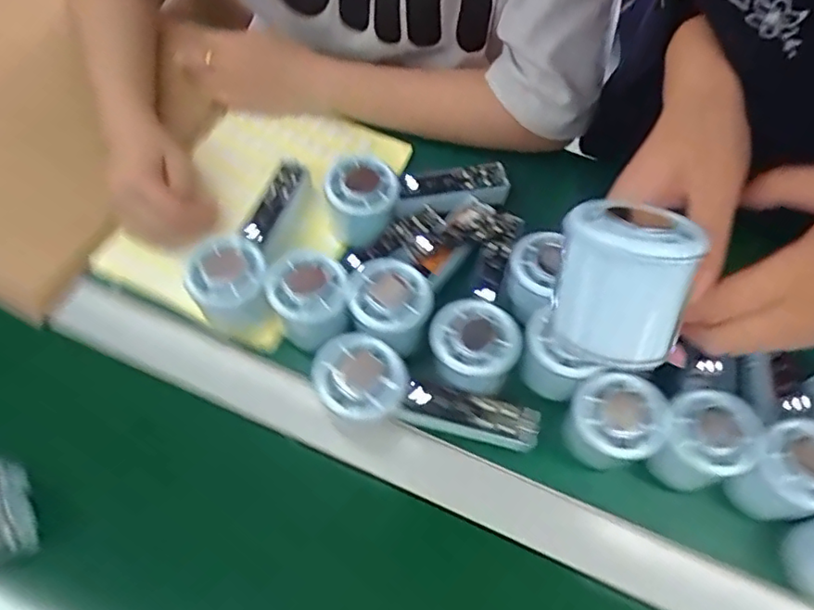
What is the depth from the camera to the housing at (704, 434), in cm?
40.4
